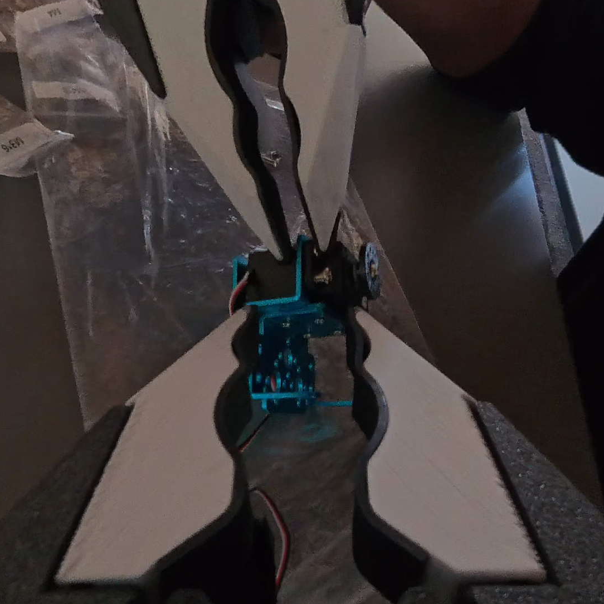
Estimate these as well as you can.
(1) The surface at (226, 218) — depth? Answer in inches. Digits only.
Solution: 9.4
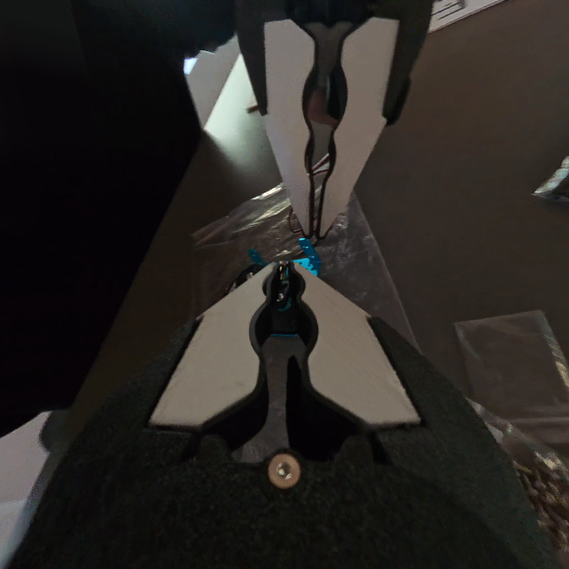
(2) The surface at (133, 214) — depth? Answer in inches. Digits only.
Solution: 13.0
